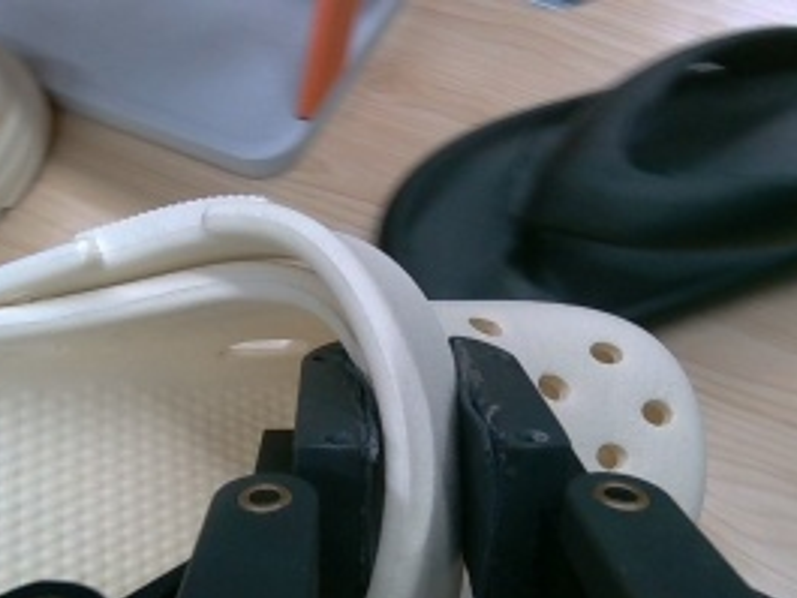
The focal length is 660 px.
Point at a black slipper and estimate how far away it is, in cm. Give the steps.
Pixel: (789, 148)
Edge pixels: (657, 64), (728, 291)
Size in pixels = √((728 − 657)² + (291 − 64)²) = 238 px
True size ≈ 8.6 cm
Distance from the camera = focal length × true size ÷ size in pixels = 660 × 8.6 ÷ 238 = 23.8 cm
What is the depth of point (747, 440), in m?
0.240
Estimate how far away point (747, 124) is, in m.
0.266
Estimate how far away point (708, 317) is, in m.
0.260
